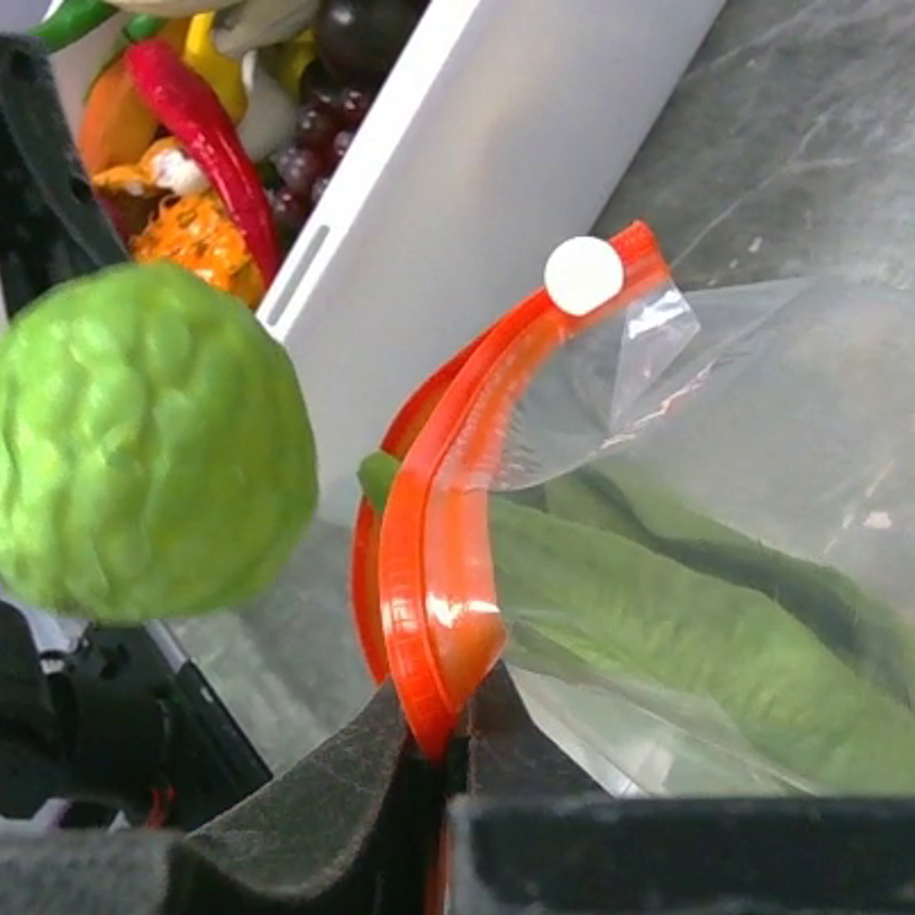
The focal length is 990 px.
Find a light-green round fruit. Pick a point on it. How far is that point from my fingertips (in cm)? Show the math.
Where the fingertips would meet: at (455, 666), depth: about 14.9 cm
Light-green round fruit: at (124, 431), depth: about 16.8 cm
Ahead = object depth - fingertip depth = 16.8 - 14.9 = 1.9 cm
Right of the fingertips: about -5.7 cm
Down from the fingertips: about -3.8 cm
Distance = sqrt(ahead^2 + right^2 + down^2) = sqrt(1.9^2 + (-5.7)^2 + (-3.8)^2) = 7.1 cm
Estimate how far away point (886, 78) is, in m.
0.38
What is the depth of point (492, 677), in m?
0.12
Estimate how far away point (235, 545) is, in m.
0.18
